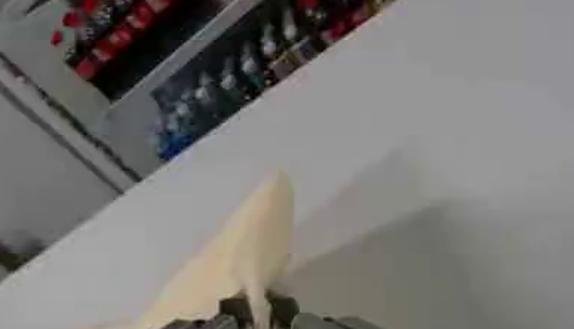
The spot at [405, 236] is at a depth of 26.8 centimetres.
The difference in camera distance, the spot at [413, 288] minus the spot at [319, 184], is -10.9 centimetres.
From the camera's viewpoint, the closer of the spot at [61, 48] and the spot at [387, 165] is the spot at [387, 165].
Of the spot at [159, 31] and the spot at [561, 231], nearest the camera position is the spot at [561, 231].
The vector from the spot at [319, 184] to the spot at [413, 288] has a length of 12.5 centimetres.
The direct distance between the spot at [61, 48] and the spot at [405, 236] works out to 128.1 centimetres.
